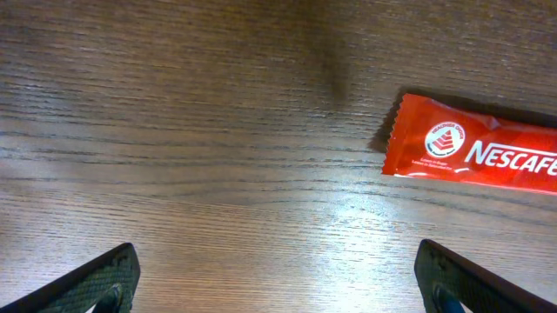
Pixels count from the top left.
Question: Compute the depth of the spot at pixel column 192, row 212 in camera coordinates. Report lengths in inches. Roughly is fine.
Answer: 5

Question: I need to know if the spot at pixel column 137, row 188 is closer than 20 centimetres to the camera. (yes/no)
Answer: Yes

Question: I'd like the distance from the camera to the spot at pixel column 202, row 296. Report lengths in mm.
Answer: 162

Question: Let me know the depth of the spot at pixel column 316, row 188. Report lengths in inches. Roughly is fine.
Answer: 5

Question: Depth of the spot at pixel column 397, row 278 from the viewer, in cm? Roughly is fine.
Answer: 17

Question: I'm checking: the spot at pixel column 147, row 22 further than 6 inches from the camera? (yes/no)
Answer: No

